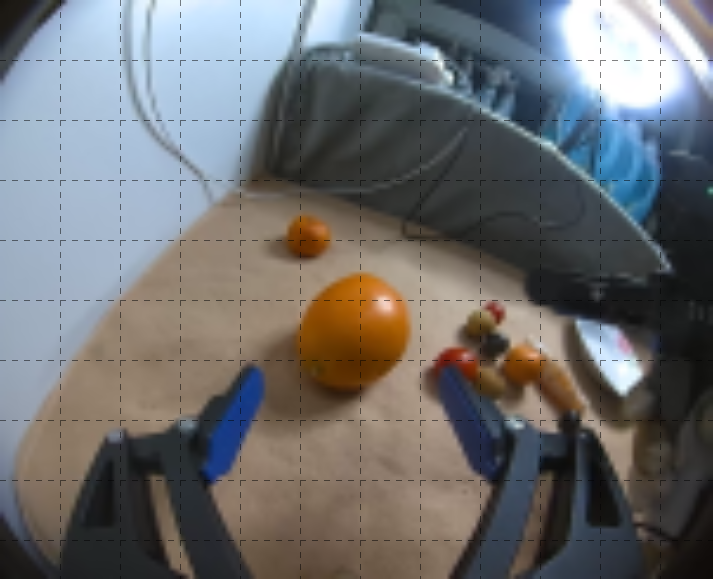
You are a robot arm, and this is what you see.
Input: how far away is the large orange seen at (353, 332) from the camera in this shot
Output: 5.4 inches
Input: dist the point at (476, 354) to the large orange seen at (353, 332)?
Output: 5.5 inches
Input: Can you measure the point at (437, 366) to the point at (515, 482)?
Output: 5.6 inches
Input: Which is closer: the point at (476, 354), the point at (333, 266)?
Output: the point at (476, 354)
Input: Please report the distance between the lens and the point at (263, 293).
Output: 8.0 inches
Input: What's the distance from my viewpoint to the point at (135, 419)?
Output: 4.2 inches
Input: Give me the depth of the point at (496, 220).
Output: 13.2 inches
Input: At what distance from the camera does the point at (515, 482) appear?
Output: 1.8 inches
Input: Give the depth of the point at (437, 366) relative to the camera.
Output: 7.4 inches
